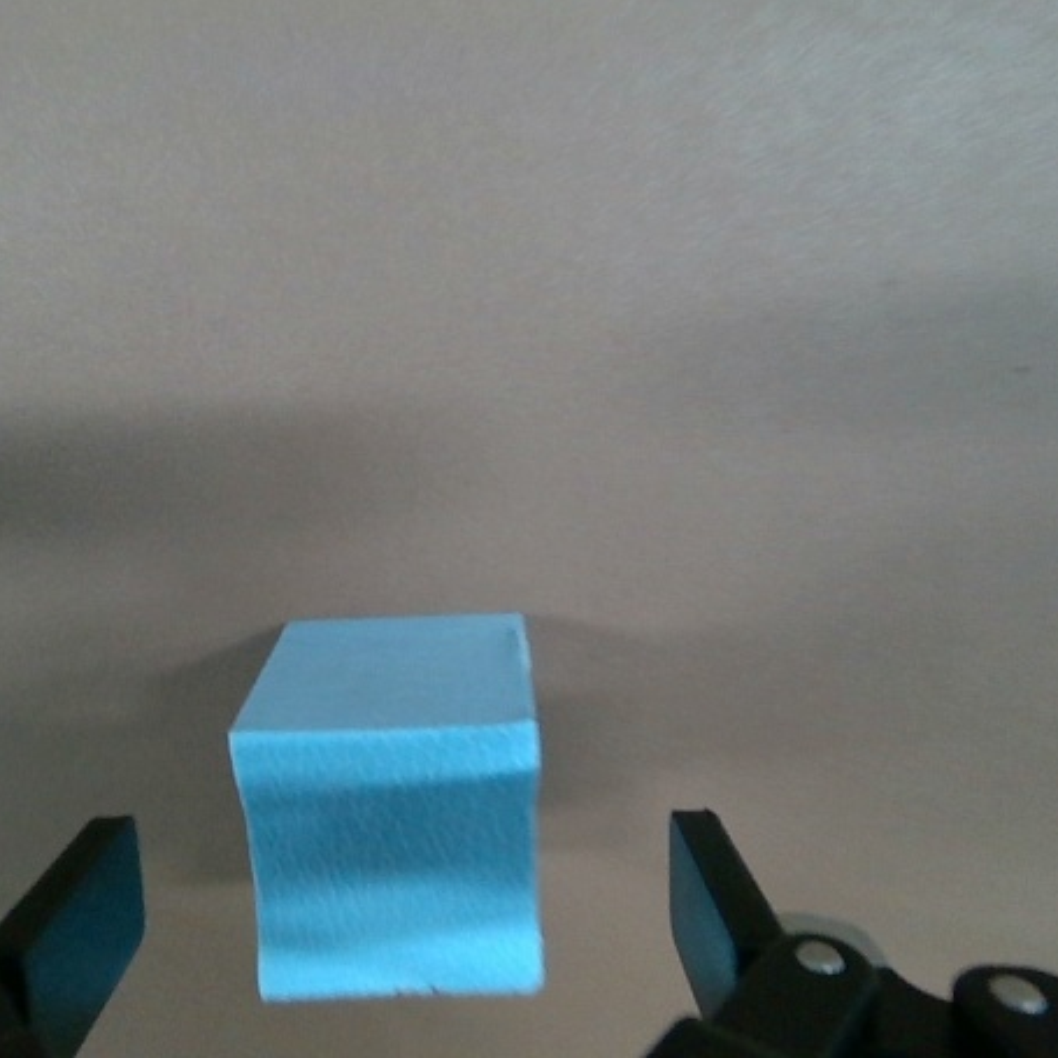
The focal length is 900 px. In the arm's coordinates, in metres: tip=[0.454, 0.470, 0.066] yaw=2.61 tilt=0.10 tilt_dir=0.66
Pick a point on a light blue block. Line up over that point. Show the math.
Light blue block: at (394, 803)
Going straight down, the gripper lands at: (407, 831)
Offset right in the picture ≈ -0.001 m
Offset up in the picture ≈ 0.010 m
Picture right, in the arm's axes = (cos(yaw), sin(yaw)) = (cos(2.61), sin(2.61)) = (-0.862, 0.507)
Picture up, in the arm's axes = (-sin(yaw), cos(yaw)) = (-0.507, -0.862)
Move = offset right × picture right + offset up × picture up = -0.001 × (-0.862, 0.507) + 0.010 × (-0.507, -0.862) = (-0.004, -0.009) m
Target = tip + move = (0.454, 0.470) + (-0.004, -0.009) = (0.450, 0.461) m
Distance to move = √((-0.004)² + (-0.009)²) = 0.010 m
Lined up before the move (within 0.02 m)? 0.010 < 0.02, so yes
